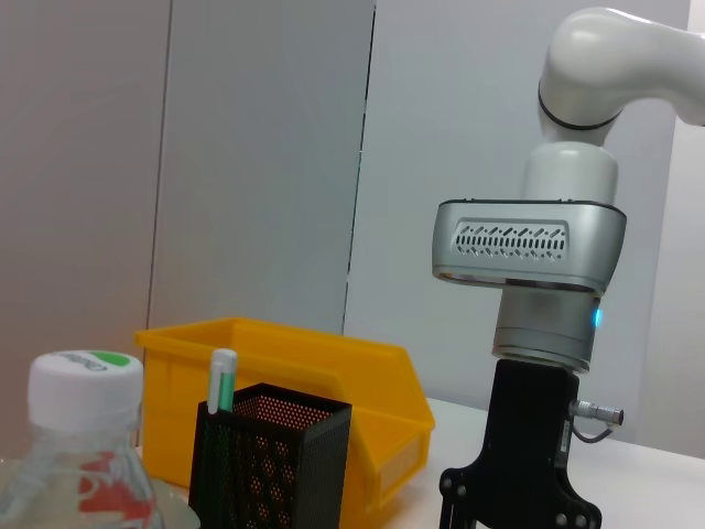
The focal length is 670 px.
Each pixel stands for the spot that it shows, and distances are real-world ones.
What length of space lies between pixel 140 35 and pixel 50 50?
3.68 inches

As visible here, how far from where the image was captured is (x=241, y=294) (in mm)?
737

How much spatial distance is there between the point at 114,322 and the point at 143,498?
15.50 inches

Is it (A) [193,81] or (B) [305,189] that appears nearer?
(A) [193,81]

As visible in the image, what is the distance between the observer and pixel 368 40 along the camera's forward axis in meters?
0.937

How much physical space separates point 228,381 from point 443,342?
564 mm

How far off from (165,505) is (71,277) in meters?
0.226

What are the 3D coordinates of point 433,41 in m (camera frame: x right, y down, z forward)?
(0.120, -0.307, 0.915)

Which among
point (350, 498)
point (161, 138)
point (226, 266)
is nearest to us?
point (350, 498)

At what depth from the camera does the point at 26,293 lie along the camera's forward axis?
499 mm

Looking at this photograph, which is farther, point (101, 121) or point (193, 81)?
point (193, 81)

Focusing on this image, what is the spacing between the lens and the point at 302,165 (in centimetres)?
82.0

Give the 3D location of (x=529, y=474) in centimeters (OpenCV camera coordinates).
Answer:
(10.0, 11.2, 36.5)

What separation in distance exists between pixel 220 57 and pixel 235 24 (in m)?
0.041

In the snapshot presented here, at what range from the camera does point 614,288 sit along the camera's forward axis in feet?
2.748

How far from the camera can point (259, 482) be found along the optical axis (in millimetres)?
383

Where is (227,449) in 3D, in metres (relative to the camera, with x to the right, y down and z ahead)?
(-0.068, 0.105, 0.391)

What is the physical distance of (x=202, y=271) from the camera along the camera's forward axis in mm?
673

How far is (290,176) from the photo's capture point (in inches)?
31.49

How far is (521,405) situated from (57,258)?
36.0 centimetres

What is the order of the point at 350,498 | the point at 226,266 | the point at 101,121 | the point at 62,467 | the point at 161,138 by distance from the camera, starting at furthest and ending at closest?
the point at 226,266
the point at 161,138
the point at 101,121
the point at 350,498
the point at 62,467

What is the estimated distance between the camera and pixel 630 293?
2.725ft

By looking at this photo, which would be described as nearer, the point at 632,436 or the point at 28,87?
the point at 28,87
